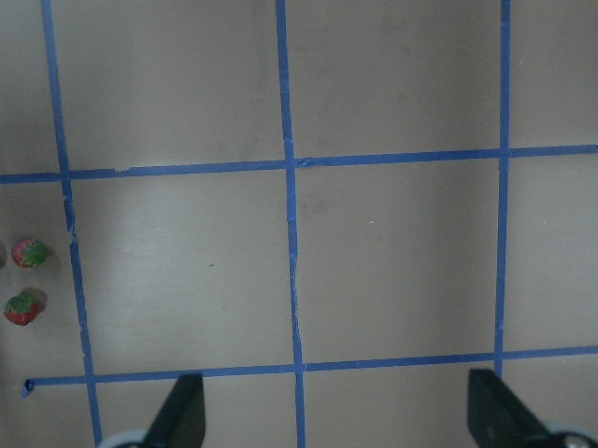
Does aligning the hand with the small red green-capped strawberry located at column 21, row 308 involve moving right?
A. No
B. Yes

A.

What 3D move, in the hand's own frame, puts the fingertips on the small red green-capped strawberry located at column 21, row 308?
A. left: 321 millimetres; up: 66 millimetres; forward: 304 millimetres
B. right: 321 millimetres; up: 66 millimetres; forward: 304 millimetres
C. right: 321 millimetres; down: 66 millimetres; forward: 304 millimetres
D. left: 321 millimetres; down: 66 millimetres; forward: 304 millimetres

D.

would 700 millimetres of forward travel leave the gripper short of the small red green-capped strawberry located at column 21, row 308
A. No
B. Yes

A.

